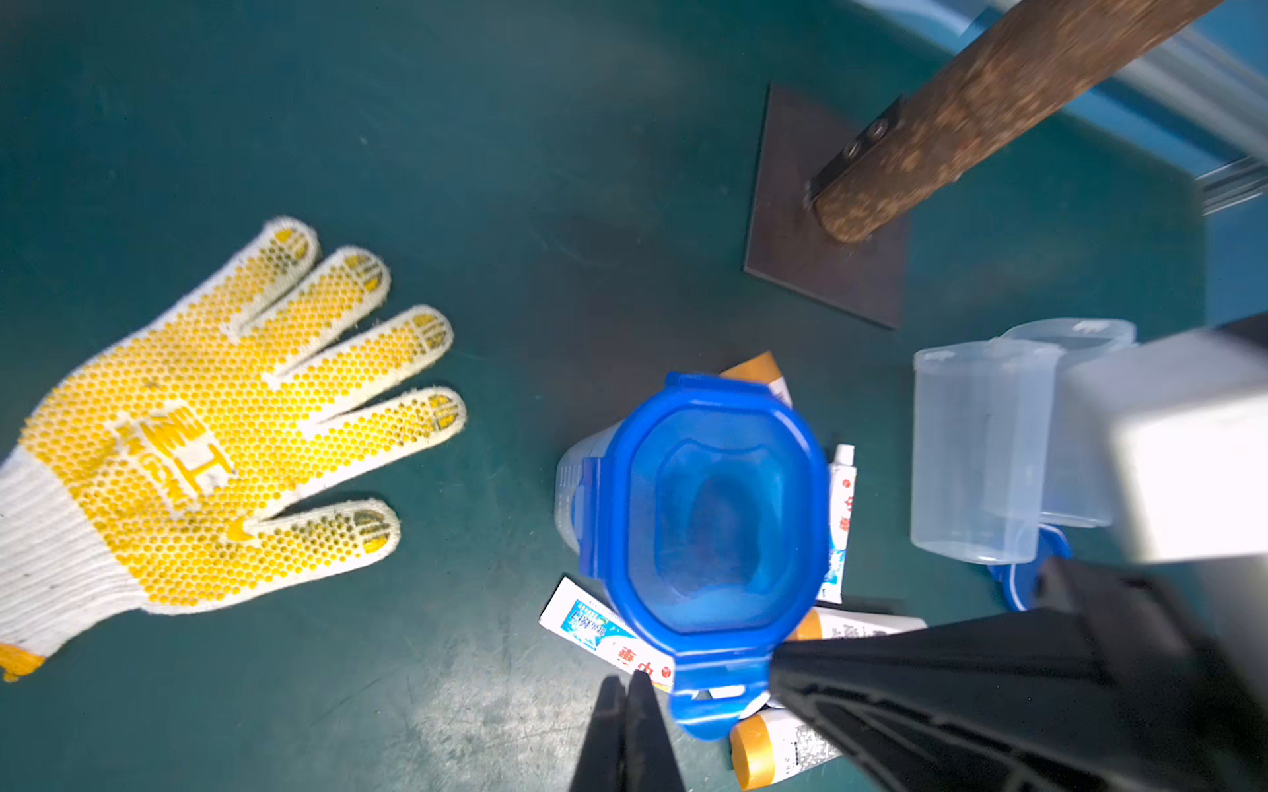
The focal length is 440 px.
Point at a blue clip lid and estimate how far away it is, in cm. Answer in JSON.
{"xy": [706, 485], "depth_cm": 14.3}
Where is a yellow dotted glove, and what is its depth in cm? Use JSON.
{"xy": [209, 422], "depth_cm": 21.6}
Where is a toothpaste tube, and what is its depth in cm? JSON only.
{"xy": [578, 617], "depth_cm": 26.4}
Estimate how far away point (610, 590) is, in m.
0.128
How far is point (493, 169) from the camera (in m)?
0.266
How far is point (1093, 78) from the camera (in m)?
0.200
